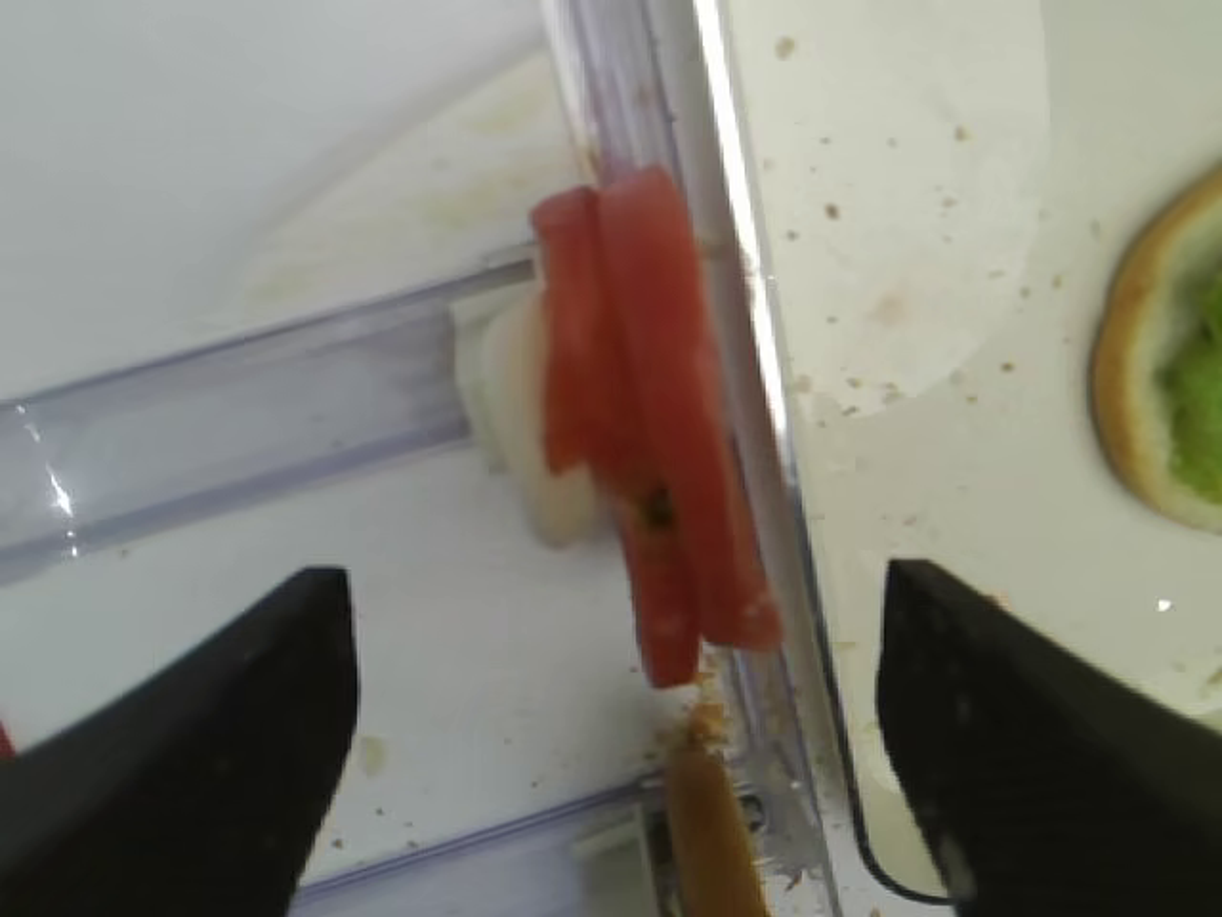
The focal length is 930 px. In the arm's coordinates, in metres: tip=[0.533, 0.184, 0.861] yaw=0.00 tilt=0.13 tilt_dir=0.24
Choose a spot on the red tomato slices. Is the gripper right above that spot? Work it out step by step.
Red tomato slices: at (650, 497)
Spot straight below the gripper: (593, 526)
Error right in the image: about 0.009 m
Error up in the image: about 0.004 m
Image right, in the arm's axes = (cos(yaw), sin(yaw)) = (cos(0.00), sin(0.00)) = (1.000, 0.000)
Image up, in the arm's axes = (-sin(yaw), cos(yaw)) = (0.000, 1.000)
Move = error right * image right + error up * image up = 0.009 * (1.000, 0.000) + 0.004 * (0.000, 1.000) = (0.009, 0.004) m
New position = tip + move = (0.533, 0.184) + (0.009, 0.004) = (0.542, 0.188) m
Length of the move = sqrt(0.009^2 + 0.004^2) = 0.010 m
Lined up (within 0.02 m)? 0.010 < 0.02, so yes
